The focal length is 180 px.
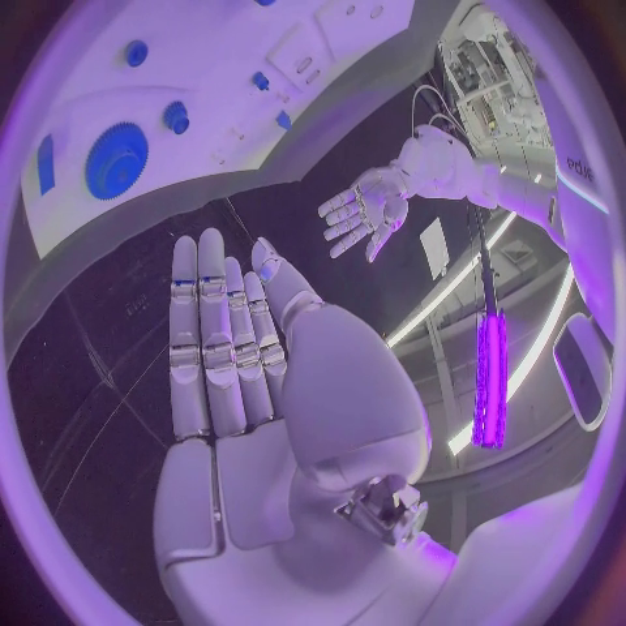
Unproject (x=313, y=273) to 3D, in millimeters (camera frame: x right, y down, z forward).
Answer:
(38, -183, 1012)

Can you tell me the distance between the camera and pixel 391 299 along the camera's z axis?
3.696ft

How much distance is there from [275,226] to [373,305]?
2.412 feet

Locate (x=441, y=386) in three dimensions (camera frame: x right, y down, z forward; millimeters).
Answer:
(1716, 761, 1785)

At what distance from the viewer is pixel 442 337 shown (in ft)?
8.109

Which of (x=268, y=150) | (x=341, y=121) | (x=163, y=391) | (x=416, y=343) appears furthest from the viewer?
(x=416, y=343)

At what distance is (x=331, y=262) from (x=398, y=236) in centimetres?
46.5

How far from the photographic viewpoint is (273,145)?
302mm

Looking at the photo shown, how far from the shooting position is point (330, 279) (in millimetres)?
1036

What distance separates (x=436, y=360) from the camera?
2.066 metres

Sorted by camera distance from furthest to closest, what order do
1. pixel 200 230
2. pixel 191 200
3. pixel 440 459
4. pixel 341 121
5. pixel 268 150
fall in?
pixel 440 459, pixel 200 230, pixel 341 121, pixel 268 150, pixel 191 200

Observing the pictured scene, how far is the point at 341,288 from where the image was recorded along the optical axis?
1062 millimetres

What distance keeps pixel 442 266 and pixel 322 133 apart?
119.0cm

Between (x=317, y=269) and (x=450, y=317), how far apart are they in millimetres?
3092

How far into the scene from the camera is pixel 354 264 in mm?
1028

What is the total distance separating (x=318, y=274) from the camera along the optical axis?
101.9cm

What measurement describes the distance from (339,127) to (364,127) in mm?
254

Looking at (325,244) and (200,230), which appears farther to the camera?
(325,244)

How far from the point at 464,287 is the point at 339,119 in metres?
3.426

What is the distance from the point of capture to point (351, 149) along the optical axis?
2.062 feet

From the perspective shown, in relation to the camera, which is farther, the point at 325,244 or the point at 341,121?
the point at 325,244

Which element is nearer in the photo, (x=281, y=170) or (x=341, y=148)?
(x=281, y=170)

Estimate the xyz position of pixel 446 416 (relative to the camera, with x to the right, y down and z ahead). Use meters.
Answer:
(1.631, 0.977, 1.534)
